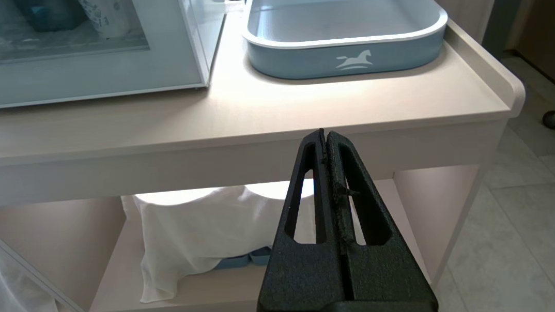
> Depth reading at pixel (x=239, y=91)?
approx. 51.9 cm
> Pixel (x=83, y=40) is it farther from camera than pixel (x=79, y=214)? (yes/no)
no
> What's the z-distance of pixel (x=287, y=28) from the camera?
approx. 67.8 cm
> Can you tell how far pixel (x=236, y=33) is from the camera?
approx. 68.0 cm
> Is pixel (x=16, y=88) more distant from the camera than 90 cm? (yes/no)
no
